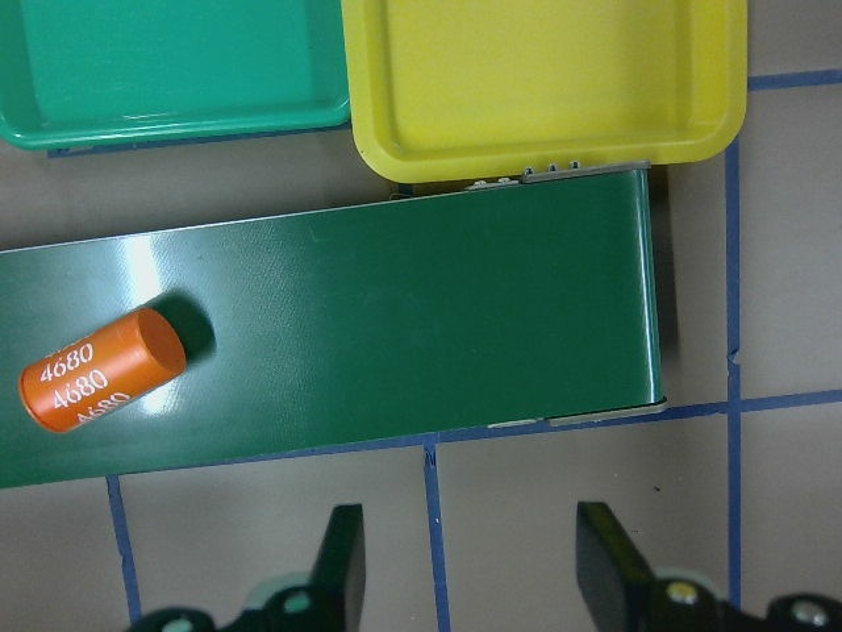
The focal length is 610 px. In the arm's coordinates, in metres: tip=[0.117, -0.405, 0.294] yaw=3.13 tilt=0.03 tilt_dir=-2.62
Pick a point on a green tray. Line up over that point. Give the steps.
Green tray: at (492, 306)
Going straight down, the gripper lands at: (435, 370)
Gap right in the image ≈ 0.038 m
Gap up in the image ≈ 0.040 m
Image right, in the arm's axes = (cos(yaw), sin(yaw)) = (cos(3.13), sin(3.13)) = (-1.000, 0.012)
Image up, in the arm's axes = (-sin(yaw), cos(yaw)) = (-0.012, -1.000)
Move = gap right · image right + gap up · image up = 0.038 · (-1.000, 0.012) + 0.040 · (-0.012, -1.000) = (-0.038, -0.040) m
Target = tip + move = (0.117, -0.405) + (-0.038, -0.040) = (0.079, -0.445) m
Length of the move = √((-0.038)² + (-0.040)²) = 0.055 m
Lined up before moving (within 0.02 m)? 0.055 ≥ 0.02, so no
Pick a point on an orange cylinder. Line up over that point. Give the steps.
Orange cylinder: at (115, 365)
Going straight down, the gripper lands at: (435, 370)
Gap right in the image ≈ -0.190 m
Gap up in the image ≈ 0.015 m
Image right, in the arm's axes = (cos(yaw), sin(yaw)) = (cos(3.13), sin(3.13)) = (-1.000, 0.012)
Image up, in the arm's axes = (-sin(yaw), cos(yaw)) = (-0.012, -1.000)
Move = gap right · image right + gap up · image up = -0.190 · (-1.000, 0.012) + 0.015 · (-0.012, -1.000) = (0.190, -0.017) m
Target = tip + move = (0.117, -0.405) + (0.190, -0.017) = (0.307, -0.422) m
Length of the move = √(0.190² + (-0.017)²) = 0.191 m
Lined up before moving (within 0.02 m)? 0.191 ≥ 0.02, so no
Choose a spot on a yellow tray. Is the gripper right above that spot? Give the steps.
Yellow tray: at (471, 88)
Going straight down, the gripper lands at: (435, 370)
Gap right in the image ≈ 0.033 m
Gap up in the image ≈ 0.190 m
Image right, in the arm's axes = (cos(yaw), sin(yaw)) = (cos(3.13), sin(3.13)) = (-1.000, 0.012)
Image up, in the arm's axes = (-sin(yaw), cos(yaw)) = (-0.012, -1.000)
Move = gap right · image right + gap up · image up = 0.033 · (-1.000, 0.012) + 0.190 · (-0.012, -1.000) = (-0.035, -0.190) m
Target = tip + move = (0.117, -0.405) + (-0.035, -0.190) = (0.082, -0.595) m
Length of the move = √((-0.035)² + (-0.190)²) = 0.193 m
Lined up (within 0.02 m)? 0.193 ≥ 0.02, so no
